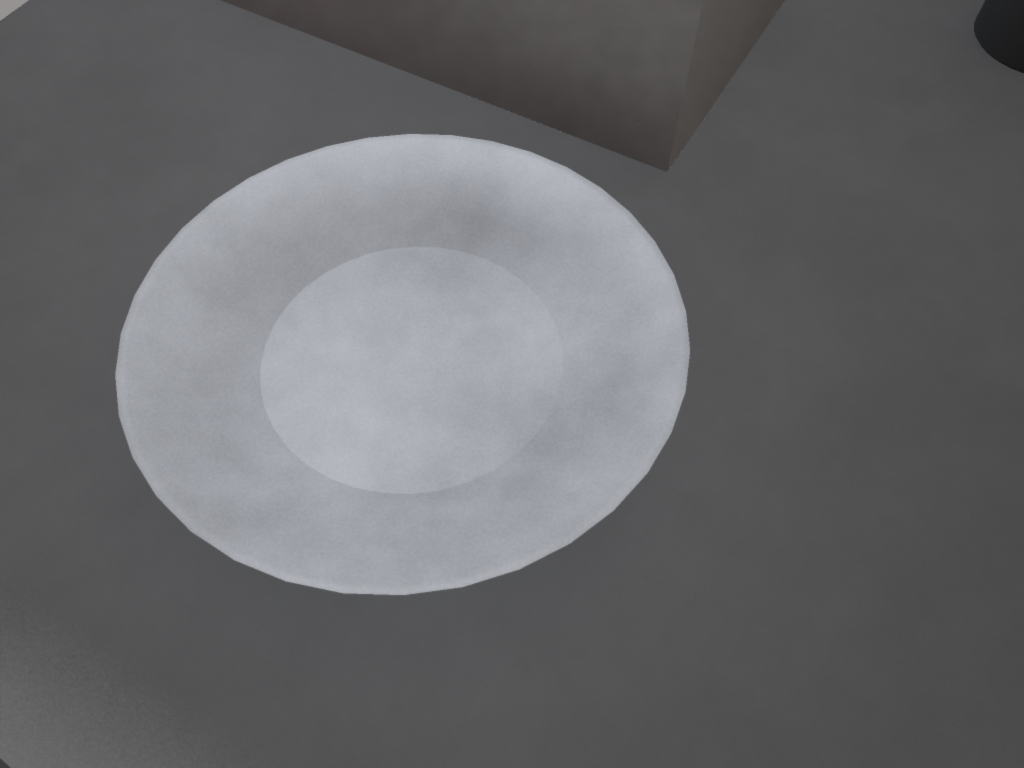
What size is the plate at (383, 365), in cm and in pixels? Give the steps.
Real span ≈ 17.2 cm
Opposite edges: (117, 390), (688, 338)
Apparent span = √((688 − 117)² + (390 − 338)²) = 573 px
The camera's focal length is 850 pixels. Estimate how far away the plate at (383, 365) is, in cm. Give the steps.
Depth = focal length × real span / apparent span = 850 × 17.2 / 573 = 25.5 cm
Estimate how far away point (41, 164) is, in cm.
33.8
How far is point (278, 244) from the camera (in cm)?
30.0
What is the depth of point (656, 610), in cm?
24.0
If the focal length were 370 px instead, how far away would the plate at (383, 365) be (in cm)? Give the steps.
Depth = focal length × real span / apparent span = 370 × 17.2 / 573 = 11.1 cm
